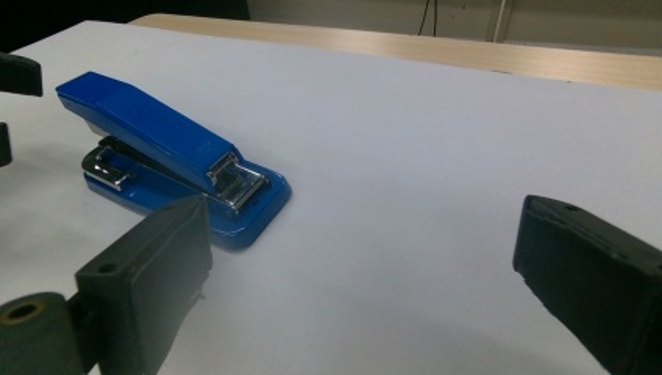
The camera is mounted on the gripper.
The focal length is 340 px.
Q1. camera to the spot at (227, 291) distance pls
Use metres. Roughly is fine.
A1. 0.15

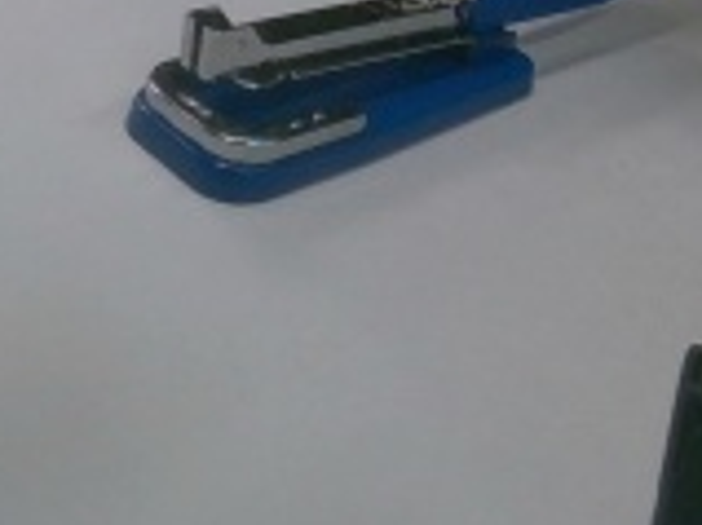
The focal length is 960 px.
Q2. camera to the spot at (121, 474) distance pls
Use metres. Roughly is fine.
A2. 0.18

